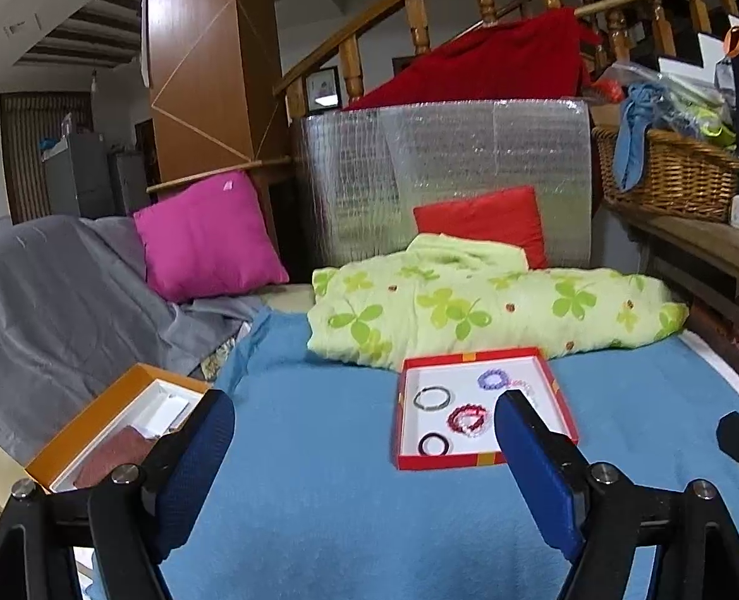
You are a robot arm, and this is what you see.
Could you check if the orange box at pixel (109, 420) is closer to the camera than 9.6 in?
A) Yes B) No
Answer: B
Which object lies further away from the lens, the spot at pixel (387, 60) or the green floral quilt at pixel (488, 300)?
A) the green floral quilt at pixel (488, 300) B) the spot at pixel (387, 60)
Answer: B
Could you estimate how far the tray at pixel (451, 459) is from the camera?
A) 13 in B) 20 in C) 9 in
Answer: B
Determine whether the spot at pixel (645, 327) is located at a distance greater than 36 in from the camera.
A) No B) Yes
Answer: A
